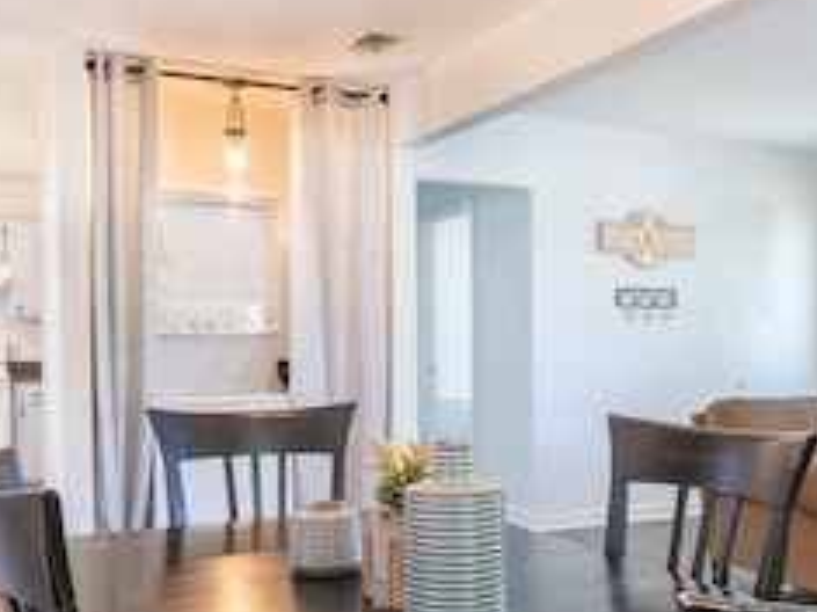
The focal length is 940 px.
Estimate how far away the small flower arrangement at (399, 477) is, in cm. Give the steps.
Edges: (398, 442), (398, 513)
Physical span ~ 11.5 cm
Apparent span = 513 - 442 = 71 px
Depth = focal length * physical span / apparent span = 940 * 11.5 / 71 = 152.3 cm
